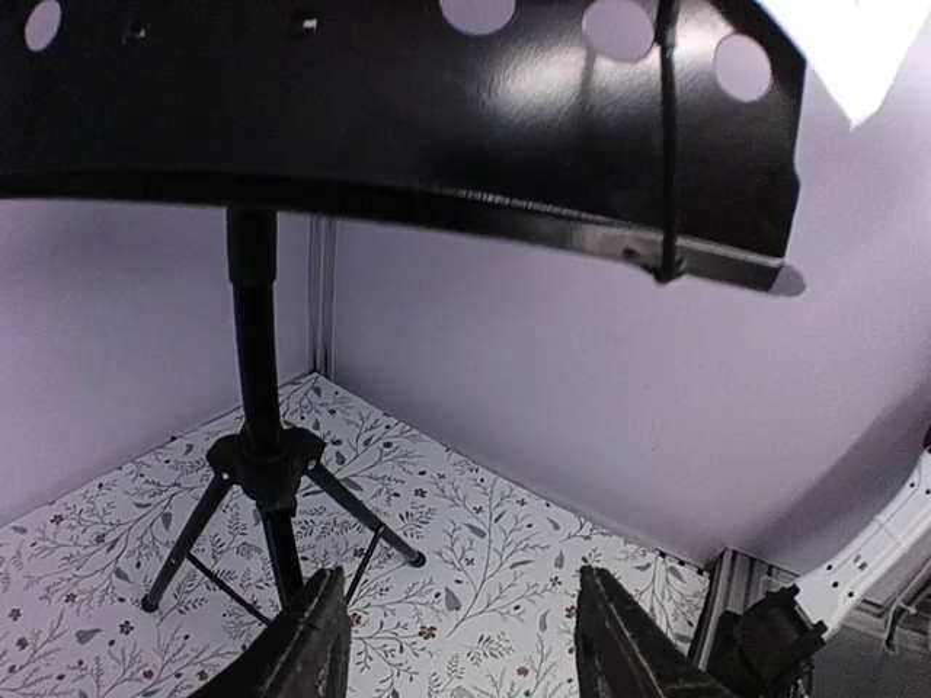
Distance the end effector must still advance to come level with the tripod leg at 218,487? around 13.9 centimetres
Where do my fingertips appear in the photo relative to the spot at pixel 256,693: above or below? above
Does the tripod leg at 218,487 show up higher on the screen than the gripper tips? yes
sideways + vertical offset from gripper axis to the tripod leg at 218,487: 14.6 centimetres left; 10.6 centimetres down
